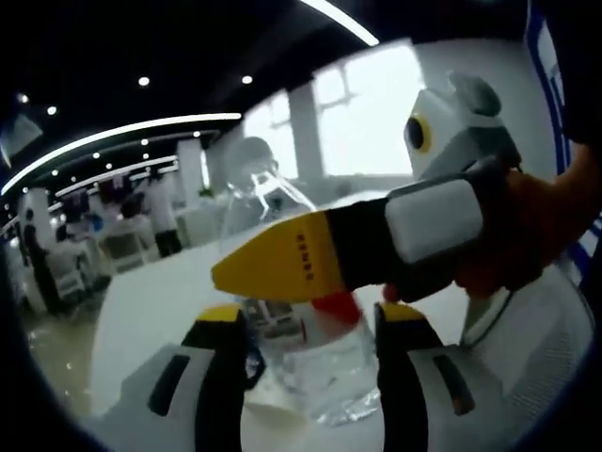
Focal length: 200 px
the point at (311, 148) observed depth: 10.4 ft.
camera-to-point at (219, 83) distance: 9.3 ft.
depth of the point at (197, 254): 2.8 ft.
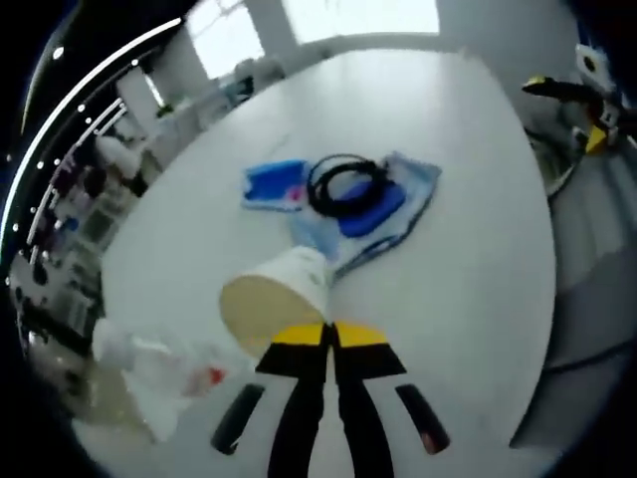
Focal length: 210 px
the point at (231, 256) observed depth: 1.0 ft.
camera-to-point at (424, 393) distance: 0.5 ft.
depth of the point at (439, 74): 2.0 ft.
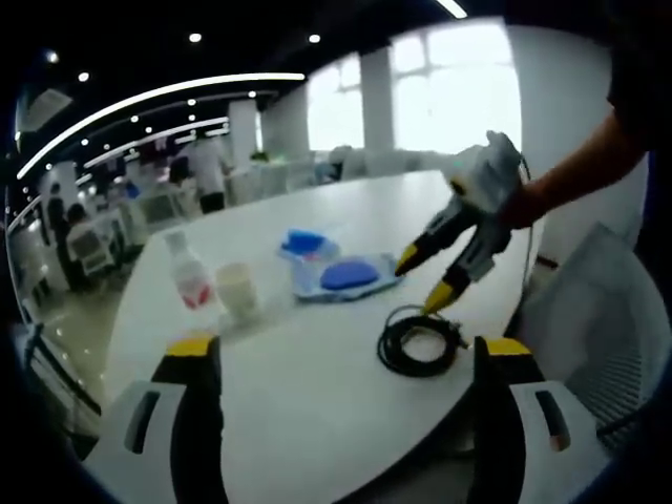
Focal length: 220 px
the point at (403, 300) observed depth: 1.2 ft.
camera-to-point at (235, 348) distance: 0.9 ft.
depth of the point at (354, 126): 11.2 ft.
